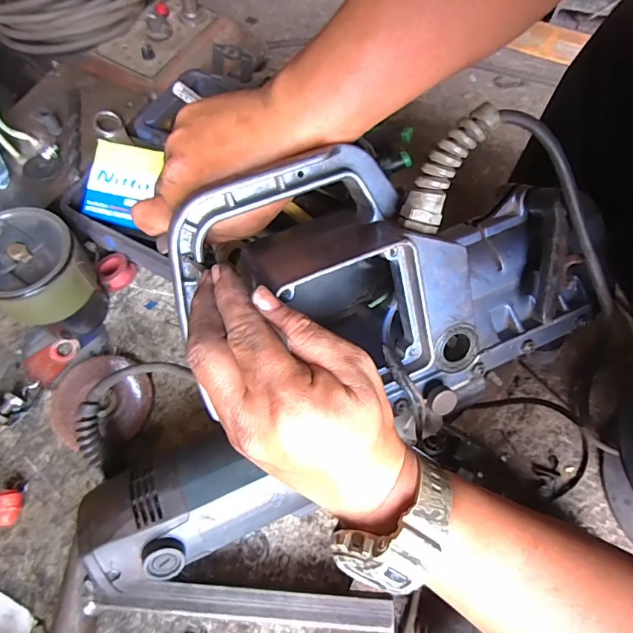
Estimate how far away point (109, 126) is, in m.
0.463
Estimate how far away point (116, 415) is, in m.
0.414
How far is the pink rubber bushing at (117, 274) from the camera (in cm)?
48.0
